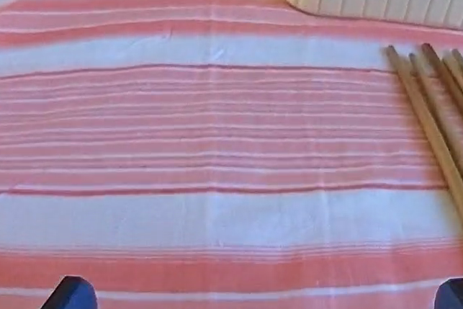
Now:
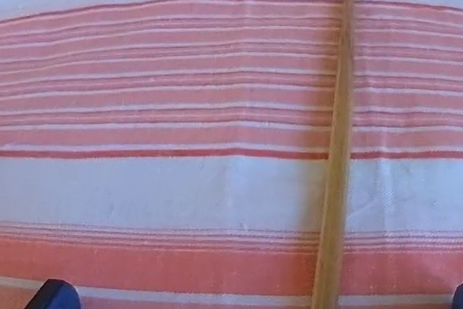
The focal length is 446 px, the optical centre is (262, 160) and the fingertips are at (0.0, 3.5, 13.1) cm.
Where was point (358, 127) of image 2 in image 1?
[301, 168]
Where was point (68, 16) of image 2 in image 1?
[59, 76]
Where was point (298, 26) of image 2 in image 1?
[253, 89]
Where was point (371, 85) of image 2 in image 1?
[310, 136]
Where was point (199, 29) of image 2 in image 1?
[173, 92]
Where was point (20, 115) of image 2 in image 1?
[29, 160]
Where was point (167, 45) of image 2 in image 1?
[148, 105]
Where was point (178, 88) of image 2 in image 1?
[160, 141]
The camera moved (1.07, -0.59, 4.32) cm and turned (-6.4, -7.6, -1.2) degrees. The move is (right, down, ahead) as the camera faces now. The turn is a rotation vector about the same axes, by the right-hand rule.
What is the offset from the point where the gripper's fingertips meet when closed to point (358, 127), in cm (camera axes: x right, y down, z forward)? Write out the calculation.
Match in image 1: (301, 168)
Lens distortion: small
Corrected for the turn = (301, 168) rotated by (6.4, 7.6, 1.2) degrees = (362, 119)
Shift in y = 119 - 127 = -8 px, too small to triangulate
Depth by eye: about 14.2 cm
Right of the camera = (x - centre x) * depth / focal length = (358 - 262) * 14.2 / 446 = 3.1 cm
Down from the camera = (y - centre y) * depth / focal length = (127 - 160) * 14.2 / 446 = -1.1 cm
From the fingertips = (right, down, depth) - fingertips = (3.1, -1.1, 14.2) - (0.0, 3.5, 13.1) = (3.1, -4.6, 1.1) cm
Would closing now pinch that exact spot? no
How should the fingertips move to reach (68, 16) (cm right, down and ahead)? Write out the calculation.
Match in image 1: (59, 76)
Lens distortion: large, but it has little effect on this depth
Corrected for the turn = (59, 76) rotated by (6.4, 7.6, 1.2) degrees = (125, 25)
Shift in x = 125 - 68 = 57 px
Pixels from centre = 125 - 262 = -137 px
Depth = (focal length * move right - pixels from centre * move ahead) / shift = (446 * 1.07 - (-137) * 4.32) / 57 = (477.22 - (-591.84)) / 57 = 1069.06 / 57 = 18.8 cm
Right of the camera: about -9.1 cm
Down from the camera: about -6.8 cm
From the fingertips = (right, down, depth) - fingertips = (-9.1, -6.8, 18.8) - (0.0, 3.5, 13.1) = (-9.1, -10.3, 5.7) cm
Would closing now pinch that exact spot? no
